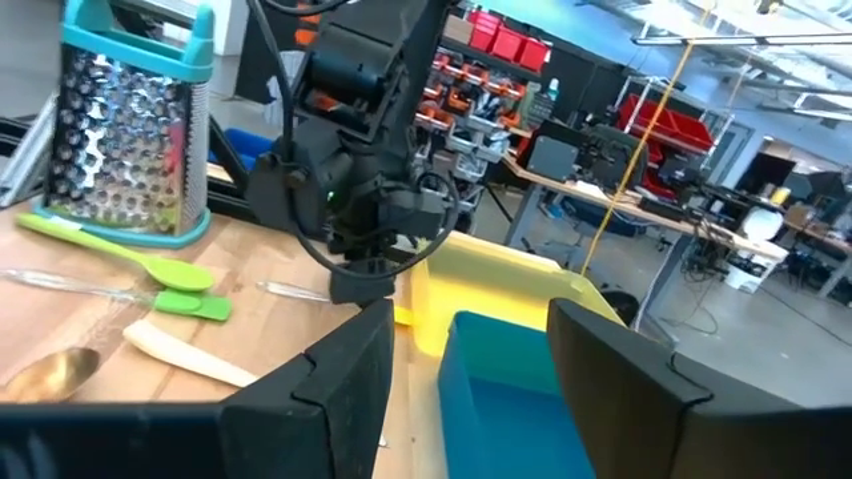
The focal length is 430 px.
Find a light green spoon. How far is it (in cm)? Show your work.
Position in the image: (184, 277)
Opposite edges: (16, 218), (211, 286)
Span in the image = sqrt((211 - 16)^2 + (286 - 218)^2) = 207 px
Actual span: about 19.9 cm
Distance = focal length * actual span / span in the image = 430 * 19.9 / 207 = 41.3 cm
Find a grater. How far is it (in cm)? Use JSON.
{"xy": [125, 174], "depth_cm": 42.7}
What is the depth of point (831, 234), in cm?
456.3
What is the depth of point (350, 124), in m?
0.332
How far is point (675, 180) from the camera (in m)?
3.499
